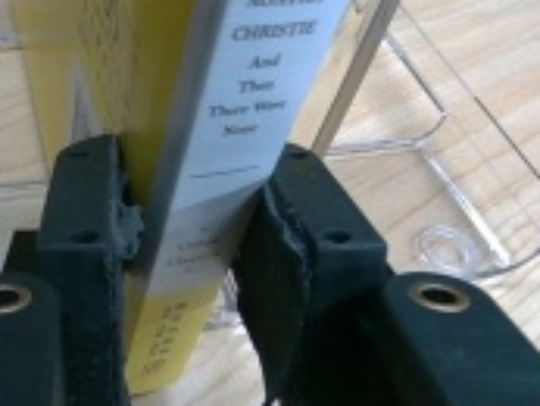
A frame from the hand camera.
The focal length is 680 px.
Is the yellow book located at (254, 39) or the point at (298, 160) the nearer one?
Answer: the yellow book located at (254, 39)
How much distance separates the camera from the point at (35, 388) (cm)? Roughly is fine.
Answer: 6 cm
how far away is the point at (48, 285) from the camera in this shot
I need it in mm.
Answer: 72 mm
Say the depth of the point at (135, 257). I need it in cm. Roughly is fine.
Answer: 10 cm
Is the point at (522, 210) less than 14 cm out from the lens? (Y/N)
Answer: N
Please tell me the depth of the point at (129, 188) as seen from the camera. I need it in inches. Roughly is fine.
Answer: 4 in
